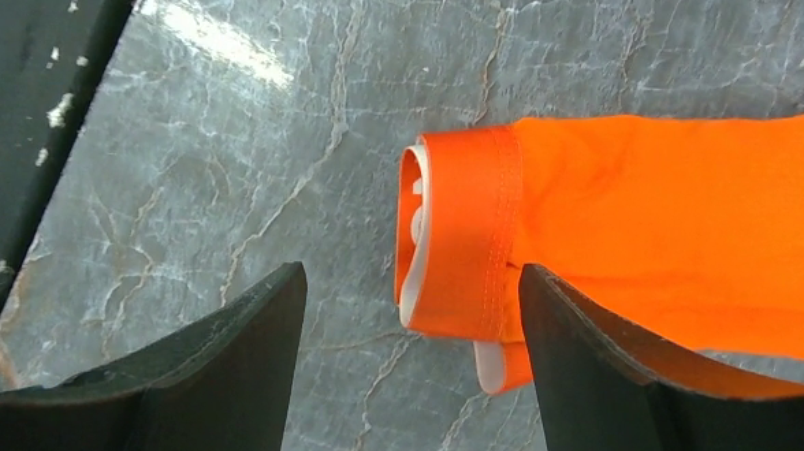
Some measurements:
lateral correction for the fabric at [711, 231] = Right
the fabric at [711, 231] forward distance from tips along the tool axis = 2.6 cm
